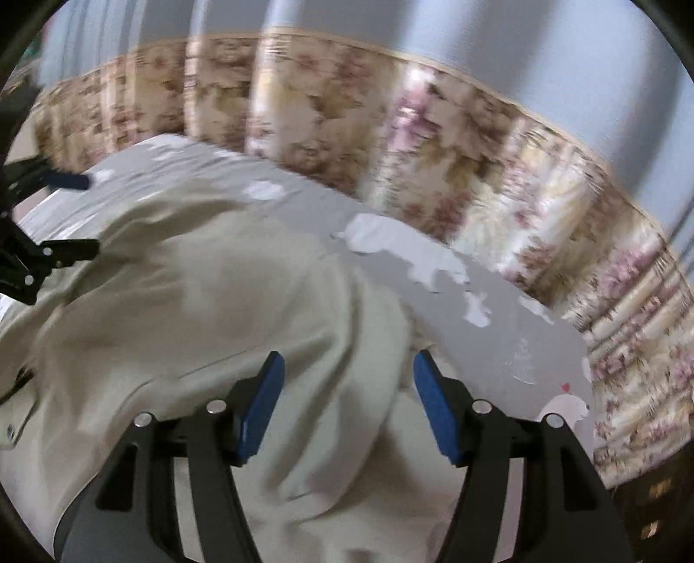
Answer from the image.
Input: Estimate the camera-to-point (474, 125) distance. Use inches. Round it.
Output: 13 inches
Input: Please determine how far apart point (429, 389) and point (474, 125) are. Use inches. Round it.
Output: 16 inches
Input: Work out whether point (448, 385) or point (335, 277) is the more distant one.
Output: point (335, 277)
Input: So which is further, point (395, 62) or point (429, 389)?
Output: point (395, 62)
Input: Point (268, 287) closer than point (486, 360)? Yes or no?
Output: yes
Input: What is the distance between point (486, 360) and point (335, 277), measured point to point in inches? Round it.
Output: 8 inches
